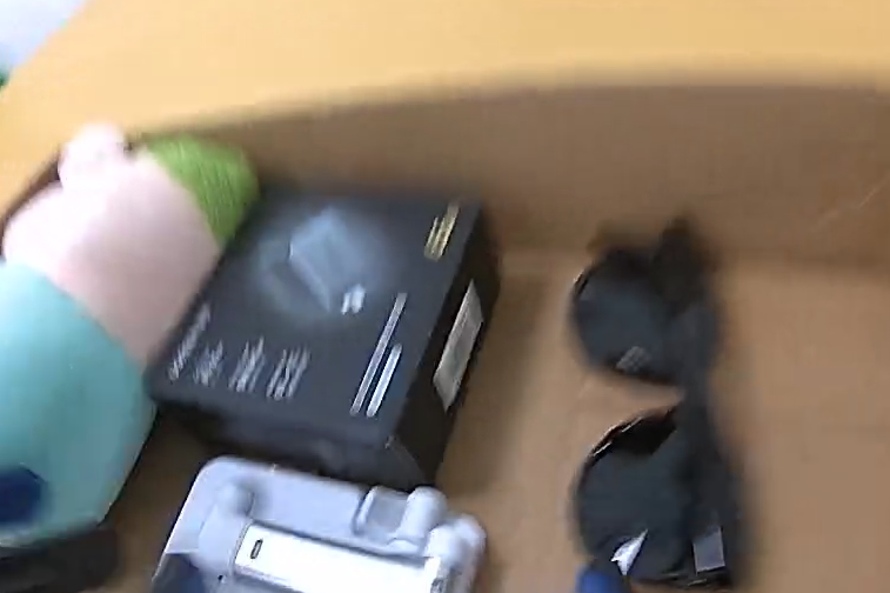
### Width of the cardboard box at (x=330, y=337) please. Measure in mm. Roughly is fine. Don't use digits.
One hundred six millimetres.

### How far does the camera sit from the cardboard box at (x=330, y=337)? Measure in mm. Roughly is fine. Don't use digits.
Two hundred forty-two millimetres.

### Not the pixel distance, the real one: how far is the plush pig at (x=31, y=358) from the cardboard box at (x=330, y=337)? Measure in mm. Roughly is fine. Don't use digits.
One hundred seven millimetres.

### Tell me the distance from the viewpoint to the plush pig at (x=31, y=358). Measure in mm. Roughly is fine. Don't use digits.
Two hundred thirty-three millimetres.

